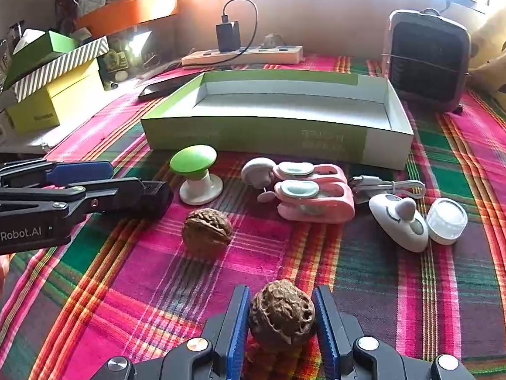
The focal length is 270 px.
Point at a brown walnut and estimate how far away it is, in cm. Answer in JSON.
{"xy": [281, 317], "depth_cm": 9.9}
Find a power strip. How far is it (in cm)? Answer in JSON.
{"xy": [246, 58], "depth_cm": 45.6}
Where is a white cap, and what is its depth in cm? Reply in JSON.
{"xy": [447, 221], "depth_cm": 14.4}
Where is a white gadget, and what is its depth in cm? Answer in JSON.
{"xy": [401, 221], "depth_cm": 14.0}
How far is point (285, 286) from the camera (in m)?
0.109
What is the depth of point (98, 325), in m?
0.122
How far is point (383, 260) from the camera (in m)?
0.148
